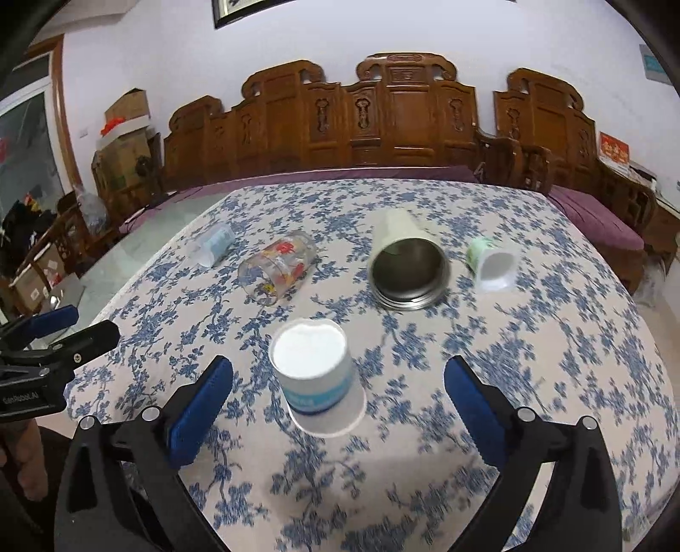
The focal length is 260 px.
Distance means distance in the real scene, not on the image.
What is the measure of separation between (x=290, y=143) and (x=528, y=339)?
1448 millimetres

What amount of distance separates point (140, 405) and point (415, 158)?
4.521 ft

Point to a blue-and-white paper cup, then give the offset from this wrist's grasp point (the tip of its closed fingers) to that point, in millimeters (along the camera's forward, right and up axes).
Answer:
(316, 375), offset (19, -14, -16)

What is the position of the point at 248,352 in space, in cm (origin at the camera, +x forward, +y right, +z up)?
(27.1, -9.9, -7.3)

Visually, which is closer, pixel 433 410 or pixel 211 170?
pixel 433 410

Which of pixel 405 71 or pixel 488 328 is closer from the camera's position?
pixel 488 328

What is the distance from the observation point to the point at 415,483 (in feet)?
0.492

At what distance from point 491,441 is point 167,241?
0.723m

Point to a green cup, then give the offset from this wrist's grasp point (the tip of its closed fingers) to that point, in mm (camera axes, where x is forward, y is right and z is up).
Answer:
(490, 263), offset (152, 185, 64)

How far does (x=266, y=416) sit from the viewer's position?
0.690 feet

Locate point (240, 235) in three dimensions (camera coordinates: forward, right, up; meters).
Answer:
(0.513, -0.204, 0.107)

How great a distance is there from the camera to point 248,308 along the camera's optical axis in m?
0.329

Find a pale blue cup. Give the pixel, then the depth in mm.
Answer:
(214,244), 412 mm

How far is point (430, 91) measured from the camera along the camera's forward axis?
0.988 m

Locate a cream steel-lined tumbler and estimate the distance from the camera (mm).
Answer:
[405, 265], 305 mm

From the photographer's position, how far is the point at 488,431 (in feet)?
0.225

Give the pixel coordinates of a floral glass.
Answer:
(279, 267)

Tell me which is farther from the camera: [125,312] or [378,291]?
[125,312]

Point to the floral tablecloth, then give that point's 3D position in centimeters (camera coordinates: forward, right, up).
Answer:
(552, 339), at (22.3, 24.8, -6.2)

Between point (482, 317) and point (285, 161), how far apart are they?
4.559 feet

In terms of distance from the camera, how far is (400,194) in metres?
0.579

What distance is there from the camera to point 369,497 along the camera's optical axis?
0.147 m

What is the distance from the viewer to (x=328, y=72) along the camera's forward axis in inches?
42.23
